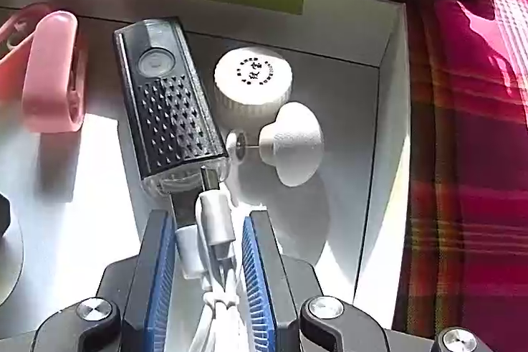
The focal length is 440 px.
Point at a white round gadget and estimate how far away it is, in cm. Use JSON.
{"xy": [251, 77], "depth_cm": 14.8}
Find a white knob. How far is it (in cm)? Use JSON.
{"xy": [291, 145], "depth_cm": 13.0}
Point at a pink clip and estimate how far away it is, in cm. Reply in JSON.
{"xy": [53, 87], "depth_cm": 14.9}
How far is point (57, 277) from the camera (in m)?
0.130
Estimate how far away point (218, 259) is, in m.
0.113
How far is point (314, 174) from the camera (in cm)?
14.6
